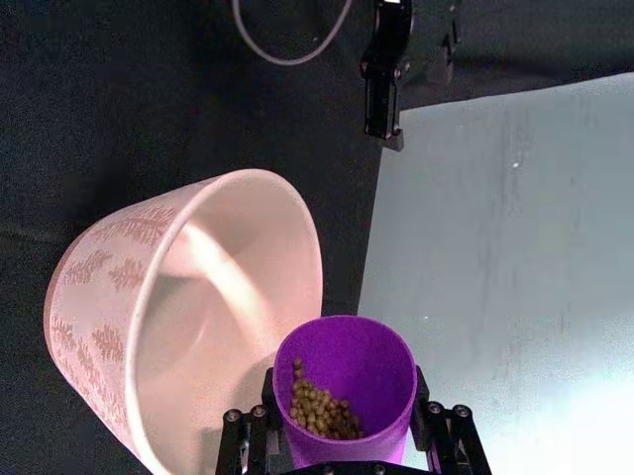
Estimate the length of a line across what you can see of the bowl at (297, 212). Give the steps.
Physical size ≈ 11.2 cm
Opposite edges: (101, 420), (267, 171)
Size in pixels = √((267 − 101)² + (420 − 171)²) = 299 px
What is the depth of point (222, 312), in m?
0.237
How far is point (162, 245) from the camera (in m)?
0.121
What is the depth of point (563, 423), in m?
0.641
